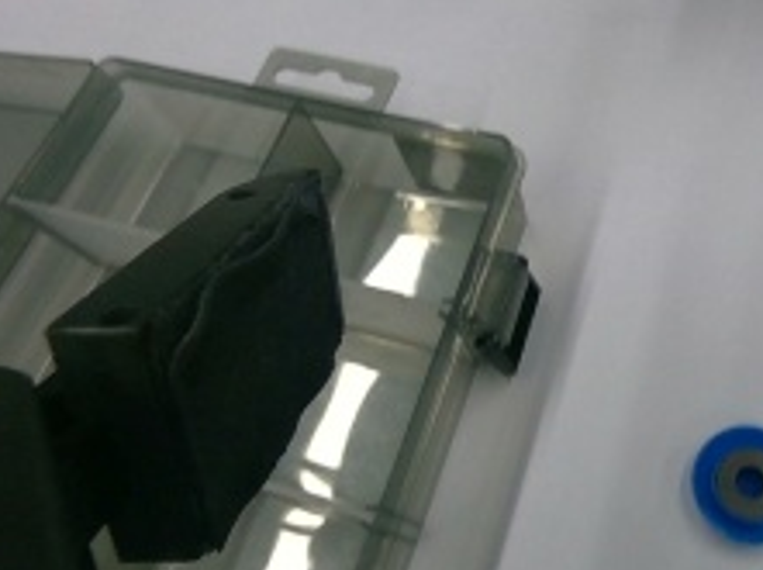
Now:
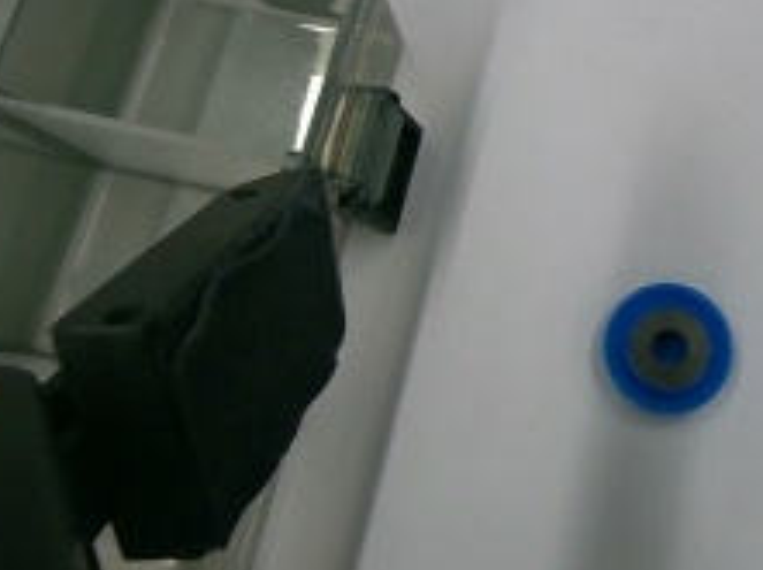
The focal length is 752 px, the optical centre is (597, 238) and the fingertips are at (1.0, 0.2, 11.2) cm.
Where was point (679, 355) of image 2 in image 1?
[759, 490]
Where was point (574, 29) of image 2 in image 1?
[666, 211]
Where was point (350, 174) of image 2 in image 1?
[487, 320]
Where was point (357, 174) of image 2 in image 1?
[492, 320]
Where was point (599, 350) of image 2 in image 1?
[687, 483]
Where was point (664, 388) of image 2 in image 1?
[746, 520]
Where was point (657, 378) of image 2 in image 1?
[740, 510]
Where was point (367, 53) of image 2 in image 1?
[503, 227]
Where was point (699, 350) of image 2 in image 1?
out of view
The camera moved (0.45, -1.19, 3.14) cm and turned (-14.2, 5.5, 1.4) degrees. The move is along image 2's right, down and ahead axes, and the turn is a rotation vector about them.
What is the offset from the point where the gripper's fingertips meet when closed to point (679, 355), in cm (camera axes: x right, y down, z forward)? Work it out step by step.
Same point in image 1: (759, 490)
Lens distortion: small
With the camera's turn undone = (759, 490) rotated by (14.2, -5.5, -1.4) degrees = (682, 290)
Disparity in y = 290 − 355 = -65 px
Pixels from centre = 290 − 238 = 52 px
Depth = (focal length × move down − pixels from centre × move ahead) ÷ disparity = (752 × (-1.19) − 52 × 3.14) ÷ (-65) = (-894.88 − 163.28) ÷ (-65) = -1058.16 ÷ (-65) = 16.3 cm
Right of the camera = (x − centre x) × depth ÷ focal length = (679 − 597) × 16.3 ÷ 752 = 1.8 cm
Down from the camera = (y − centre y) × depth ÷ focal length = (355 − 238) × 16.3 ÷ 752 = 2.5 cm
Offset = (right, down, depth) − fingertips = (1.8, 2.5, 16.3) − (1.0, 0.2, 11.2) = (0.8, 2.3, 5.1) cm
If I closed now, would that point be between the fingertips? no
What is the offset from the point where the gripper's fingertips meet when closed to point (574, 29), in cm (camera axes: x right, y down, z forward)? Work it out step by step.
Same point in image 1: (666, 211)
Lens distortion: small
With the camera's turn undone = (666, 211) rotated by (14.2, -5.5, -1.4) degrees = (592, 18)
Disparity in x = 592 − 574 = 18 px
Pixels from centre = 592 − 597 = -5 px
Depth = (focal length × move right − pixels from centre × move ahead) ÷ disparity = (752 × 0.45 − (-5) × 3.14) ÷ 18 = (338.4 − (-15.7)) ÷ 18 = 354.1 ÷ 18 = 19.7 cm
Right of the camera = (x − centre x) × depth ÷ focal length = (574 − 597) × 19.7 ÷ 752 = -0.6 cm
Down from the camera = (y − centre y) × depth ÷ focal length = (29 − 238) × 19.7 ÷ 752 = -5.5 cm
Offset = (right, down, depth) − fingertips = (-0.6, -5.5, 19.7) − (1.0, 0.2, 11.2) = (-1.6, -5.7, 8.5) cm
If I closed now, would that point be between the fingertips? no
